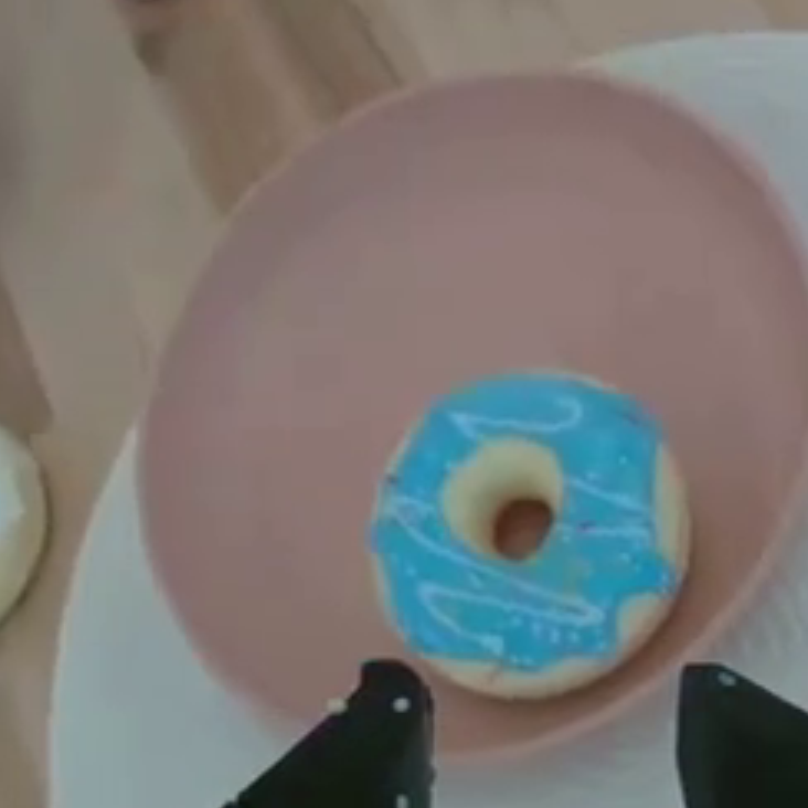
Width-wise, the blue-iced donut at x=521, y=627 comes in at 7.8 cm.
When the pink plate at x=521, y=226 and the blue-iced donut at x=521, y=627 are compared by distance to the camera, the closer is the blue-iced donut.
